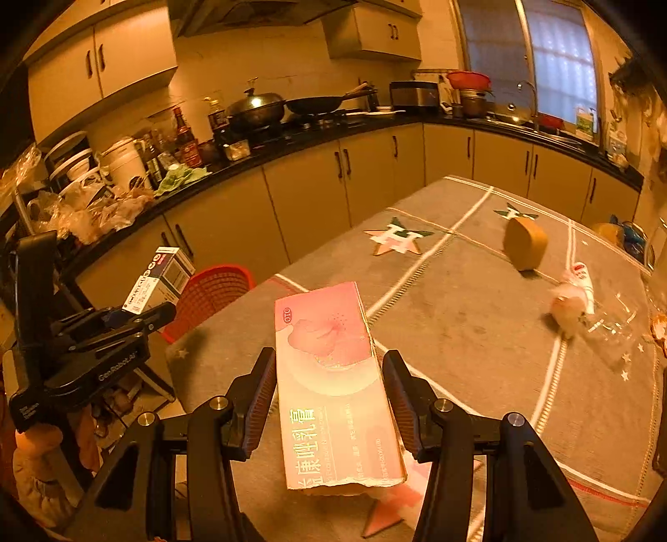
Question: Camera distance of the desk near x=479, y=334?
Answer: 227 mm

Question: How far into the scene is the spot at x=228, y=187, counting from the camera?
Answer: 790 mm

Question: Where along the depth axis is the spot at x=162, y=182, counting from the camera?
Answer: 690 mm

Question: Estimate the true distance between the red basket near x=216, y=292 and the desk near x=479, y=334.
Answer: 513 mm

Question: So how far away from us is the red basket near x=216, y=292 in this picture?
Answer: 537 mm

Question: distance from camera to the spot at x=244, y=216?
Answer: 885 mm

